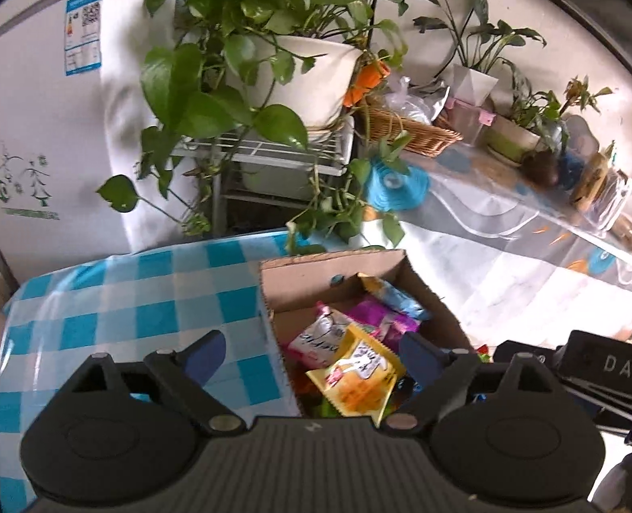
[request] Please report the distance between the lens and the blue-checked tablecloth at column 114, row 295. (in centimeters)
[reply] 33.6
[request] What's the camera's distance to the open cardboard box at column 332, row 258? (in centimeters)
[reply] 32.9
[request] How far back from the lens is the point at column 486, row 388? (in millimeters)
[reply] 77
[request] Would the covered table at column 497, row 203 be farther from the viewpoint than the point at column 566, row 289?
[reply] Nope
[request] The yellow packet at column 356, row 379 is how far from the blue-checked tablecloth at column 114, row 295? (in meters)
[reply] 0.328
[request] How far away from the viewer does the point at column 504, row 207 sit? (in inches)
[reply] 17.3
